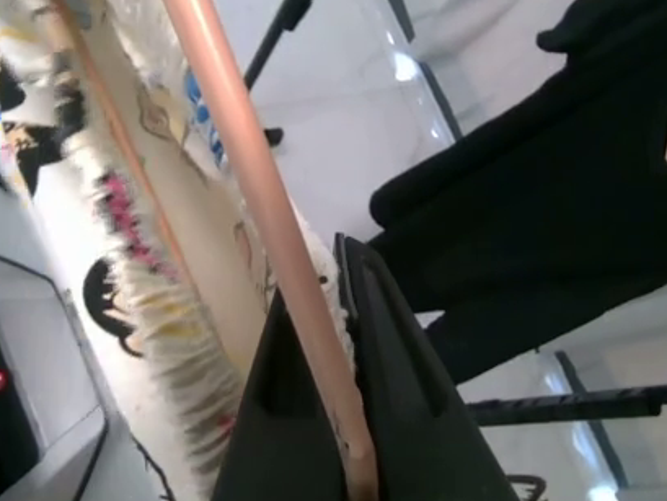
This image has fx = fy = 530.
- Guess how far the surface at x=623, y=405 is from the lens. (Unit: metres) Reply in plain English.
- Estimated at 0.61 m.
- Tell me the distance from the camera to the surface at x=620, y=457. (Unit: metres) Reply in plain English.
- Close to 1.52 m.
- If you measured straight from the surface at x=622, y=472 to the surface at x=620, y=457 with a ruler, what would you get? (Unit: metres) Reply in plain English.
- Roughly 0.04 m.
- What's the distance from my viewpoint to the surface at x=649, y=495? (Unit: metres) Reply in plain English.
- Roughly 1.45 m.
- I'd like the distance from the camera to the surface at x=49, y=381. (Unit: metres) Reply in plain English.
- Its depth is about 0.74 m.
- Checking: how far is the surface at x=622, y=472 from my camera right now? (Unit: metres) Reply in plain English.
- 1.52 m, roughly.
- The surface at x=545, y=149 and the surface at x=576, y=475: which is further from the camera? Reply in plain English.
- the surface at x=576, y=475
